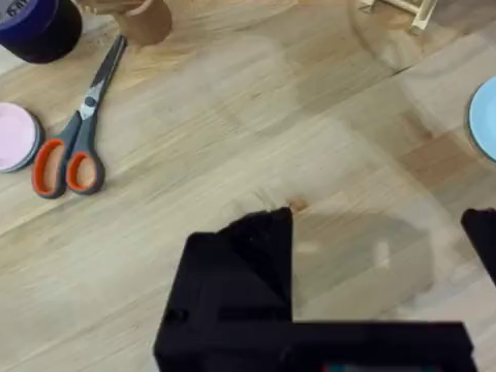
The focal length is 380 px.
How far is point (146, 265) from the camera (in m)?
0.42
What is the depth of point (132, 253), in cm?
41.9
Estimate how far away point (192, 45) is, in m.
0.46
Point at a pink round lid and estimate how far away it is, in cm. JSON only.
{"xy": [0, 130], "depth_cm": 43.3}
